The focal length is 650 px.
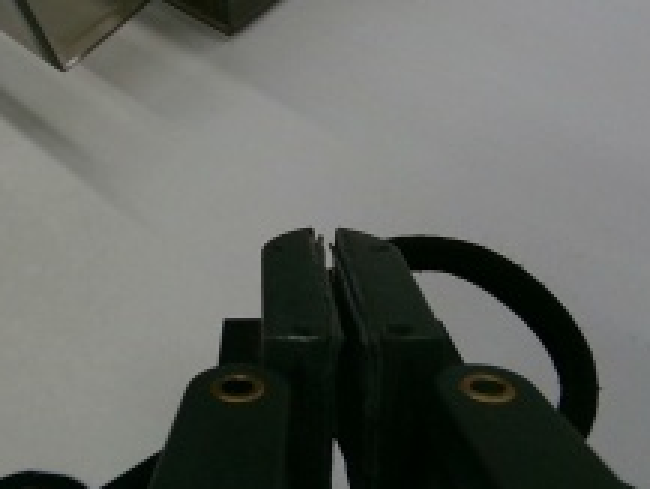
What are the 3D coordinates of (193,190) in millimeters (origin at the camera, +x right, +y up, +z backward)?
(-43, 18, -209)

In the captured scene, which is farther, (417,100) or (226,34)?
(226,34)

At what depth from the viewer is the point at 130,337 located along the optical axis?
18.0cm

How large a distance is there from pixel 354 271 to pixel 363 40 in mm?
176

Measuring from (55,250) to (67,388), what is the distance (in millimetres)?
47

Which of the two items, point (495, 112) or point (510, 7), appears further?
point (510, 7)

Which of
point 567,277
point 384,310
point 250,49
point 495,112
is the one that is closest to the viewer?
point 384,310

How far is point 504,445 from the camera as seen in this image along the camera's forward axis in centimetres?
6.2

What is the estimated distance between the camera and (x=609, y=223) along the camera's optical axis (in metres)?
0.20

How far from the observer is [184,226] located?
0.660ft

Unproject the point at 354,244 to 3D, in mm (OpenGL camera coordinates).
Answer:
(4, 0, -99)

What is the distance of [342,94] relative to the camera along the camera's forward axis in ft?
0.76

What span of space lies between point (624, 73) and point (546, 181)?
2.32 inches

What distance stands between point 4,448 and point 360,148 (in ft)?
0.45

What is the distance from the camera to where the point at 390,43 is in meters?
0.25

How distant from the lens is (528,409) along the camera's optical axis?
0.07 metres

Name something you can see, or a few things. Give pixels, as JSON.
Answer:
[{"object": "thin black ring", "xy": [549, 316]}]

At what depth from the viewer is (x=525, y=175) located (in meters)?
0.21
